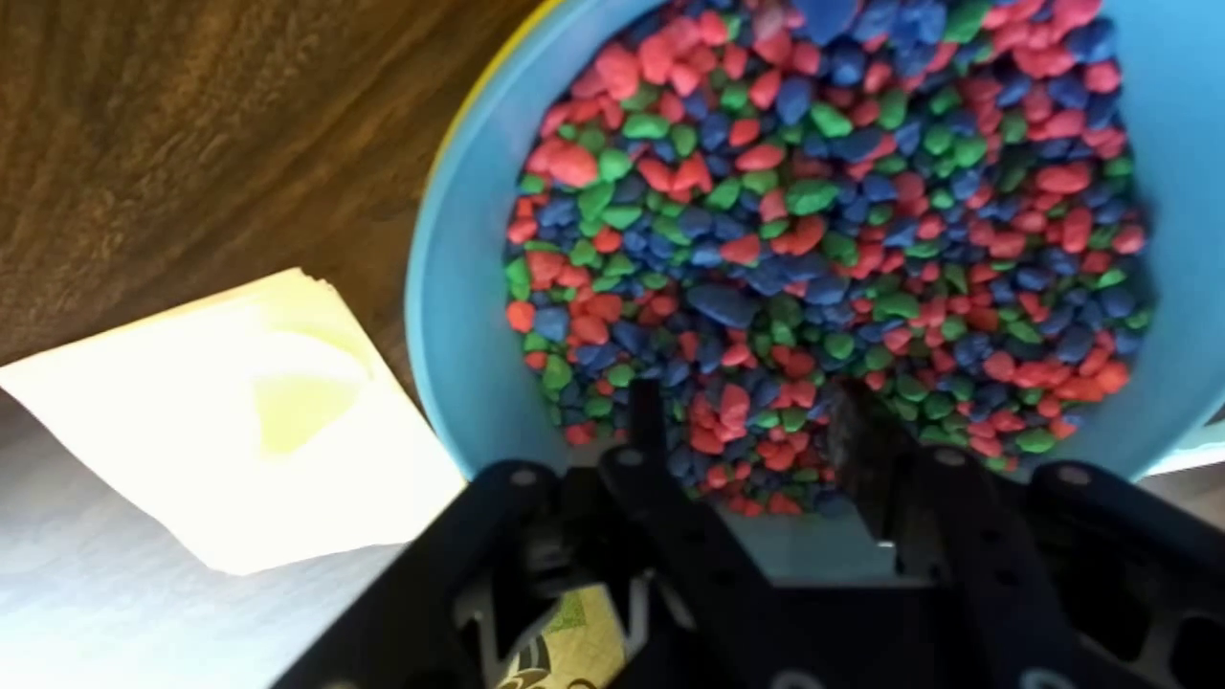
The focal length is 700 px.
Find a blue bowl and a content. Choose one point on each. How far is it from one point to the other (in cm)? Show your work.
Blue bowl: at (469, 317), depth ≈ 15.4 cm
Content: at (814, 221), depth ≈ 15.1 cm
Difference in the image plane ≈ 7.8 cm
Depth difference = 15.4 - 15.1 = 0.3 cm
Distance = sqrt(difference in the image plane^2 + depth difference^2) = sqrt(7.8^2 + 0.3^2) = 7.8 cm
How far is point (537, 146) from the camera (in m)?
0.144
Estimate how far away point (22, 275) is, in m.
0.211
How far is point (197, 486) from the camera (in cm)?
27.2
